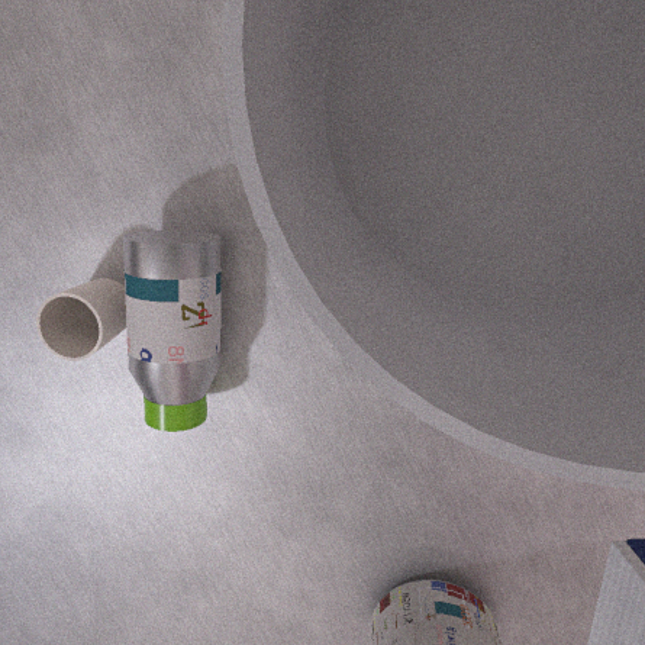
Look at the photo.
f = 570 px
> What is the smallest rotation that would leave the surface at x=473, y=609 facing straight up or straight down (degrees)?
90 deg
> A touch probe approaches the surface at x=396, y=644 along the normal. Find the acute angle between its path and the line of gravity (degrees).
90 deg
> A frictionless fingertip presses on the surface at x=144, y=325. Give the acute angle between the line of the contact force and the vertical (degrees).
18 deg
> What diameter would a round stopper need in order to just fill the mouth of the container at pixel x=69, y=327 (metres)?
0.029 metres
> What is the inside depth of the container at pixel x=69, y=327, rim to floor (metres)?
0.035 metres
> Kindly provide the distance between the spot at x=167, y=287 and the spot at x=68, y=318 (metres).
0.072 metres
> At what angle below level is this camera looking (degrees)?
73 deg
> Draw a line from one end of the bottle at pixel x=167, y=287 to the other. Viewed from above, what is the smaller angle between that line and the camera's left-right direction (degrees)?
87 deg
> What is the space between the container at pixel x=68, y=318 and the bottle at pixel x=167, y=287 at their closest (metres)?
0.006 metres
